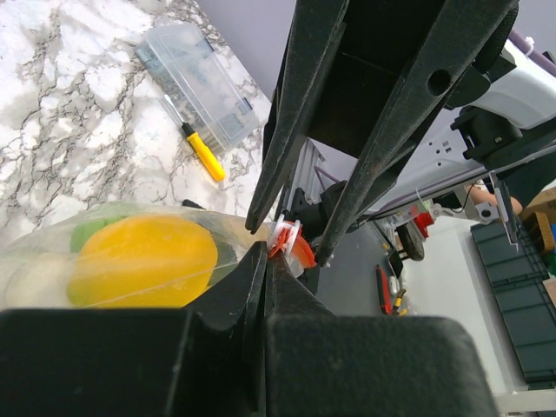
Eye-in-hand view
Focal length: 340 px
Operator: Distance of the surface at (487, 197) relative to the surface at (176, 309) in centimeters?
Robot: 108.6
Operator: Let me check the distance from the surface at (195, 50) to the surface at (424, 25). In centimeters, please.
Robot: 52.8
Operator: Can you tell how far the surface at (176, 309) is from the camera in centimeters?
Robot: 3.7
Operator: In this image, which is closer: the surface at (284, 117) or the surface at (487, 197)?
Robot: surface at (284, 117)
Operator: Between the surface at (284, 117) and the surface at (507, 346), how far is it in centimeters?
Robot: 244.8
Operator: How far back is the surface at (195, 50) relative to the surface at (424, 25), as seen by the camera in centimeters?
Robot: 44.6
